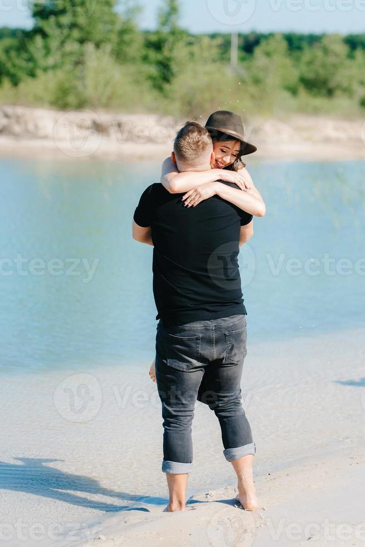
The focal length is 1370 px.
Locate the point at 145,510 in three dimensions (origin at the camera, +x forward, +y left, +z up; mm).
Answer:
(5059, 135, -873)

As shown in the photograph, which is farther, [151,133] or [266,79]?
[266,79]

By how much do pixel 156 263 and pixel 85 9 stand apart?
49016 millimetres

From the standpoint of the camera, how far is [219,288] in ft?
15.0

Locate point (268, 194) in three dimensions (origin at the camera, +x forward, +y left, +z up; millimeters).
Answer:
(23266, -1462, 1335)

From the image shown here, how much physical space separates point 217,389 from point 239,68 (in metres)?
51.9

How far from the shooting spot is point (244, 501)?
4687 millimetres

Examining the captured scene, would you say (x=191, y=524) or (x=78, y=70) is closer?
(x=191, y=524)

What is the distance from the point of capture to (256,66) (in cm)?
5466

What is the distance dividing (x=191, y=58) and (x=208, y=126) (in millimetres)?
49909

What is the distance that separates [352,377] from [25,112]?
114 feet

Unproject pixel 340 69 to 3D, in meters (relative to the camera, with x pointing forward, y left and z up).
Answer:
(64.69, -7.45, 9.58)

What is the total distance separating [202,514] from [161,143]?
3610 centimetres

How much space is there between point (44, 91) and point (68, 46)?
20.8 ft

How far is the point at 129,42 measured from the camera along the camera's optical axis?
2185 inches

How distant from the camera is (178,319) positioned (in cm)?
449

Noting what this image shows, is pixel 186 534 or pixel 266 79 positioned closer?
pixel 186 534

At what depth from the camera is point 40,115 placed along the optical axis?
42.2 meters

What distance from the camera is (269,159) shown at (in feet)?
129

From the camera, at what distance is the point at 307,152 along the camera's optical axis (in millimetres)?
45656

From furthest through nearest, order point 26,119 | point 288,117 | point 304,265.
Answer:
point 288,117 → point 26,119 → point 304,265

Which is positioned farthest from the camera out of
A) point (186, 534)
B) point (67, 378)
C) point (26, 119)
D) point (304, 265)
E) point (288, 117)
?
point (288, 117)

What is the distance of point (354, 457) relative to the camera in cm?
555
